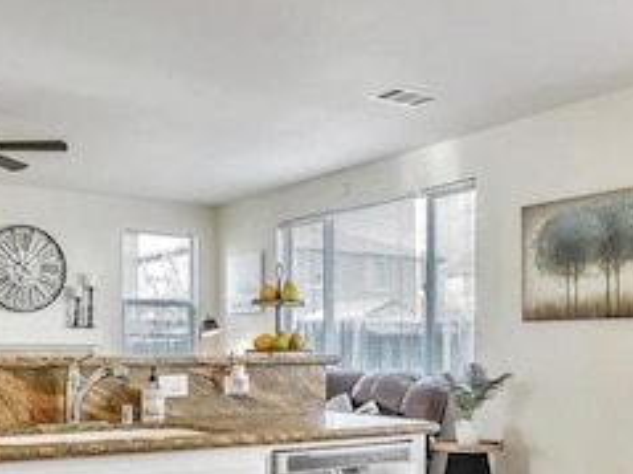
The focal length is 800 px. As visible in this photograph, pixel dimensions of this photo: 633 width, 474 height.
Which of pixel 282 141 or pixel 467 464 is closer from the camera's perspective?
pixel 467 464

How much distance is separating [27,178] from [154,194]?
1343 millimetres

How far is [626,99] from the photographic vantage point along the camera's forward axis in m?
5.10

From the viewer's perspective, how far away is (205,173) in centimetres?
714

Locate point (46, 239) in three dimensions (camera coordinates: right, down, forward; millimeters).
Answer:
(-2630, 25, 7531)

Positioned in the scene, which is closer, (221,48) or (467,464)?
(221,48)

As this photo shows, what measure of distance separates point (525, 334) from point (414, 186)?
1.54 metres

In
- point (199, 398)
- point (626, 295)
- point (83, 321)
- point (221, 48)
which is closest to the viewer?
point (199, 398)

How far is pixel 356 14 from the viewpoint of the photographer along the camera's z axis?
3.84 meters

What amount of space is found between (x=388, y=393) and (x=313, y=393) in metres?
2.67

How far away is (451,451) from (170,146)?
302cm

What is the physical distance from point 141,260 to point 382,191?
2838 mm

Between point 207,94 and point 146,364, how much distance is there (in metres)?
2.43

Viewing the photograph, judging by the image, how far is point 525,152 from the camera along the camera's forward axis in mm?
5618

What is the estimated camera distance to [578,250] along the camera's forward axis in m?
5.21

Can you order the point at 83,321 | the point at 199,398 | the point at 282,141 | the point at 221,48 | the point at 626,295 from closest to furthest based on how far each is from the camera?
the point at 199,398
the point at 221,48
the point at 626,295
the point at 282,141
the point at 83,321

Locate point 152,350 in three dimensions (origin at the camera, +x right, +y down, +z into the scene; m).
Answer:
(-1.75, 1.21, 8.23)

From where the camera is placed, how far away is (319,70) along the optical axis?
4564 millimetres

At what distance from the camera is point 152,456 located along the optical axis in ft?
7.23

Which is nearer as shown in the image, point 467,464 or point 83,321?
point 467,464

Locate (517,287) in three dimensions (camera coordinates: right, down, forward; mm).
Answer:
(1290, 363, 5570)

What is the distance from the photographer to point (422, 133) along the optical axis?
601 centimetres

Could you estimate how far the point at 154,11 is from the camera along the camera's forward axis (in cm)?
369
